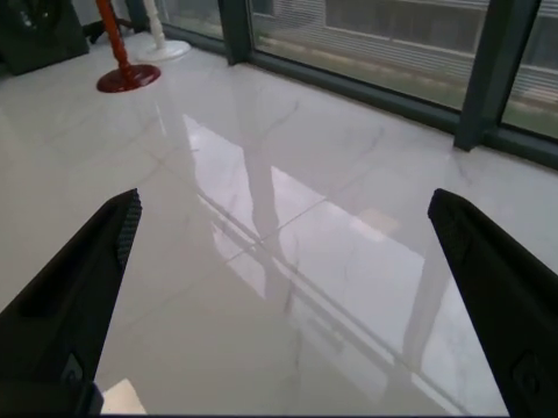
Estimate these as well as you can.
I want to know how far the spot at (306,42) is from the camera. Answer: Approx. 221.1 centimetres.
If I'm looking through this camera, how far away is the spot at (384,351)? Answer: Approx. 89.9 centimetres.
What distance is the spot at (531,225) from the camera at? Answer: Approx. 118.9 centimetres.
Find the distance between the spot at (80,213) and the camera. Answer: Approx. 140.5 centimetres.
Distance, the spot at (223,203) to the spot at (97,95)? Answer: Approx. 156.2 centimetres.
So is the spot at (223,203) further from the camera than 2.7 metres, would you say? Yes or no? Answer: No.
